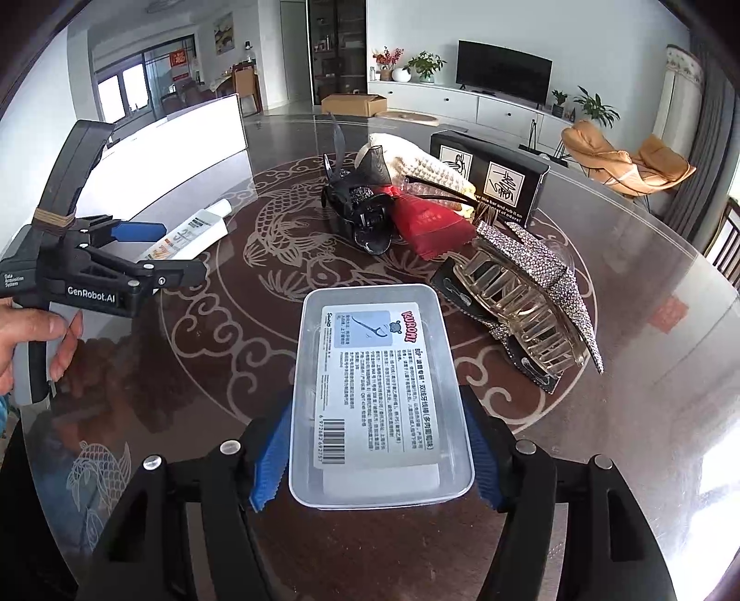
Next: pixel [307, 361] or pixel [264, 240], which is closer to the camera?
pixel [307, 361]
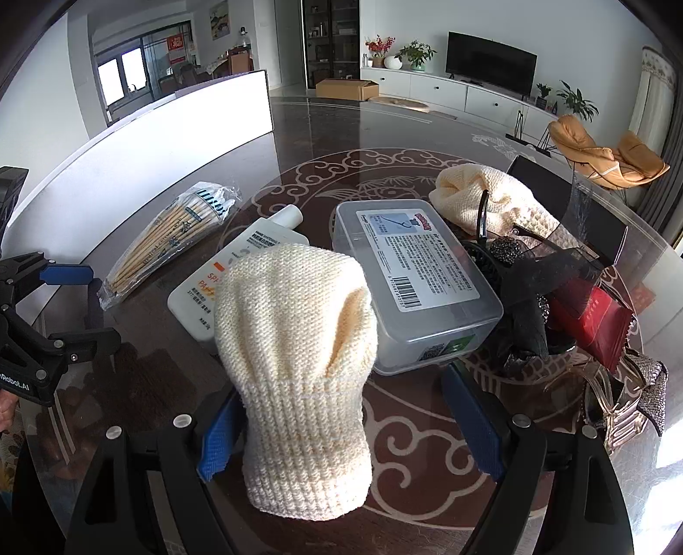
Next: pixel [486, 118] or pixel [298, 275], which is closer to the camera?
pixel [298, 275]
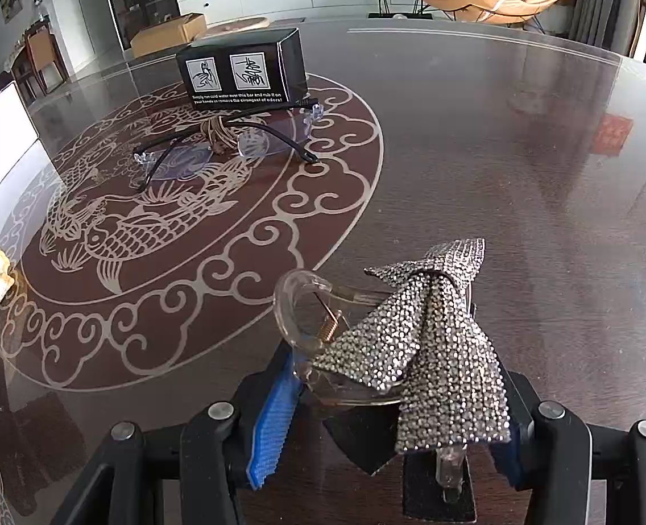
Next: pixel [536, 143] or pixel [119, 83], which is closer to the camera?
pixel [536, 143]
